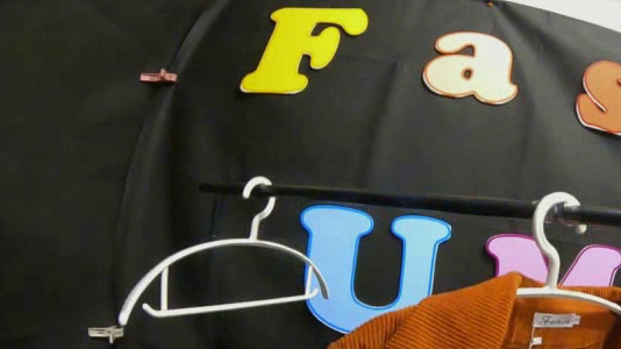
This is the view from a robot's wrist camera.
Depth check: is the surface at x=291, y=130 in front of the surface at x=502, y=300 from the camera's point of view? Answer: nope
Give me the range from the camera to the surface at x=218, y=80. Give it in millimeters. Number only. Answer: 1044
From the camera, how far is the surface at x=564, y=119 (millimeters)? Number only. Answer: 754
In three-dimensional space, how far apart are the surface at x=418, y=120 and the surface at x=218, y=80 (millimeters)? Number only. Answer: 591
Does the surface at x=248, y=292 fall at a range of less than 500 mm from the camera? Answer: nope
